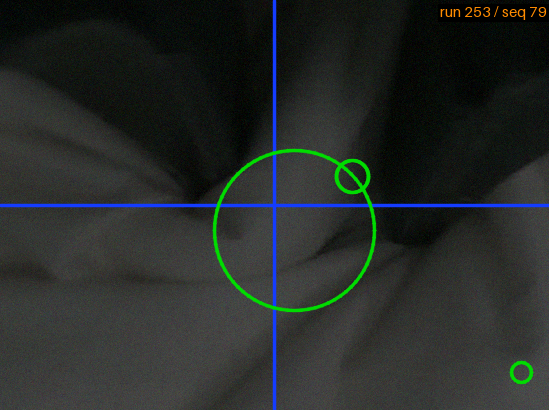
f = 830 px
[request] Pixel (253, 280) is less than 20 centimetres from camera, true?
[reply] yes
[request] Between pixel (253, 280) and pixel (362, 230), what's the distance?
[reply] I'd say 2.0 centimetres.
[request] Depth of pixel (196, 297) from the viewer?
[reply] That's 11.1 centimetres.
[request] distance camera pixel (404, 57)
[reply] Estimated at 11.7 centimetres.
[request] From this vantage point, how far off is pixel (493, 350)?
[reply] The camera is 11.1 centimetres from pixel (493, 350).
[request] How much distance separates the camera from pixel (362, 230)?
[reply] That's 12.3 centimetres.
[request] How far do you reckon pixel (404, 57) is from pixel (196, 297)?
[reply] Estimated: 4.4 centimetres.
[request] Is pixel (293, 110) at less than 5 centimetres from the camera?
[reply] no
